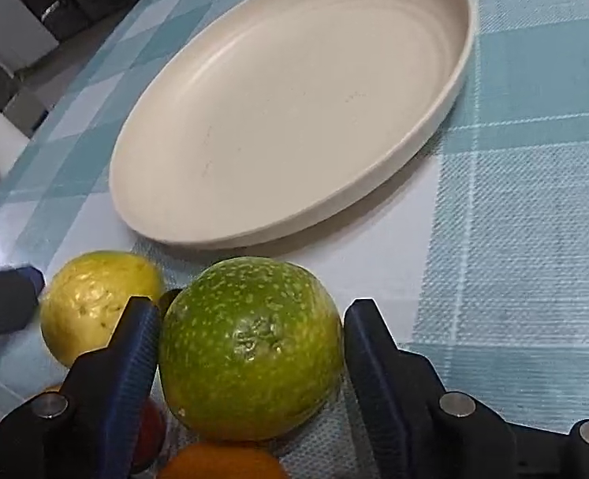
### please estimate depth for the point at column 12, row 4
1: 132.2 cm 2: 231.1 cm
2

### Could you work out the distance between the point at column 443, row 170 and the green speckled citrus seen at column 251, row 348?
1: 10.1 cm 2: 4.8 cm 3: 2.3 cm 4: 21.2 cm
1

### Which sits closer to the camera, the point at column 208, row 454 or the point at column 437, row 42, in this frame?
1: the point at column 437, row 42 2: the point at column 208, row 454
2

